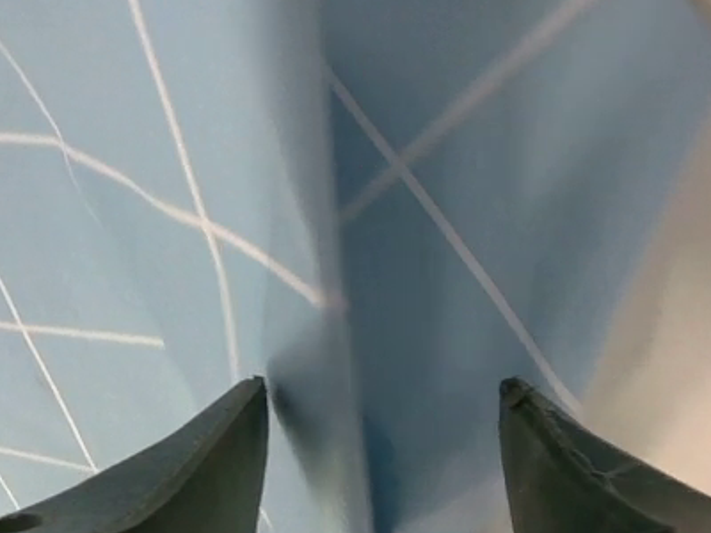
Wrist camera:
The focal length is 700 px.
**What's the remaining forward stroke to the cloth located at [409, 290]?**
Something like 3.8 centimetres.

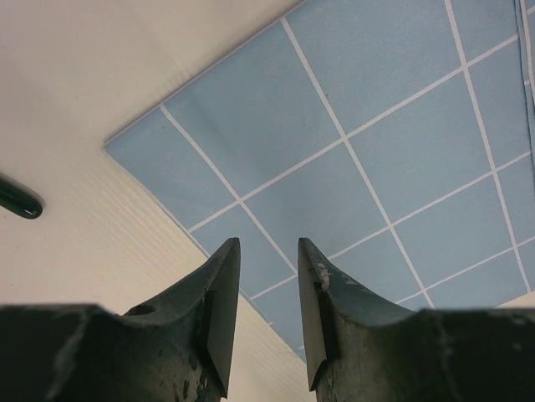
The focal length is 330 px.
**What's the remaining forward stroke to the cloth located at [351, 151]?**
Something like 8.3 centimetres.

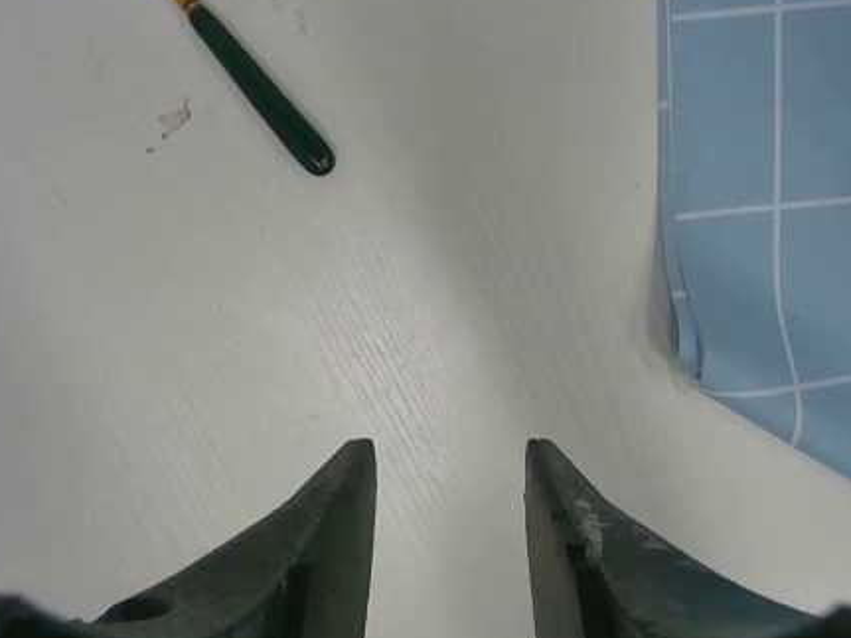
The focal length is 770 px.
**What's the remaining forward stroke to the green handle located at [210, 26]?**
Something like 22.3 centimetres.

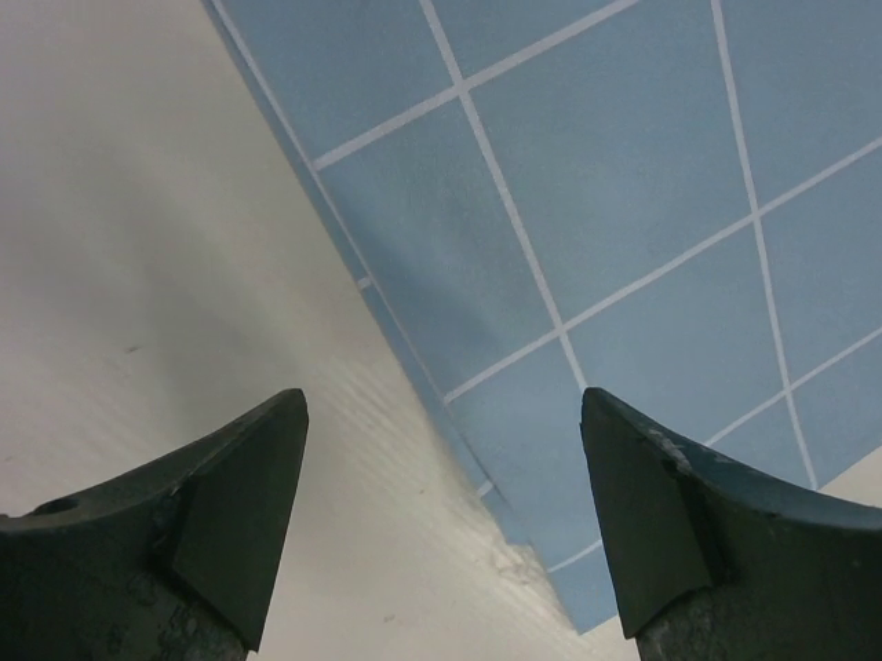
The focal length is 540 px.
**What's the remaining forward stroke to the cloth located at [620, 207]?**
Something like 5.8 centimetres.

